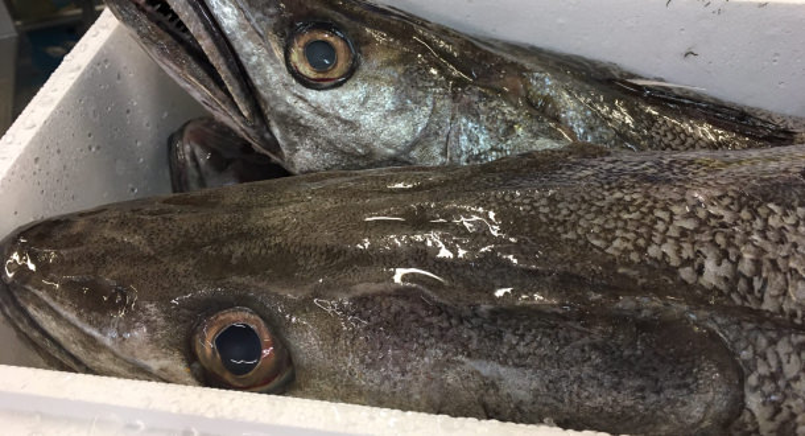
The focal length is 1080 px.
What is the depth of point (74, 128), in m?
0.40
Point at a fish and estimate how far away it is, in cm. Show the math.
Position in the image: (214, 157)
Opposite edges: (168, 149), (287, 172)
Size in pixels = √((287 − 168)² + (172 − 149)²) = 121 px
True size ≈ 5.0 cm
Distance from the camera = focal length × true size ÷ size in pixels = 1080 × 5.0 ÷ 121 = 44.6 cm
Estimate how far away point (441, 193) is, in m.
0.33
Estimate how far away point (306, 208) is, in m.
0.32
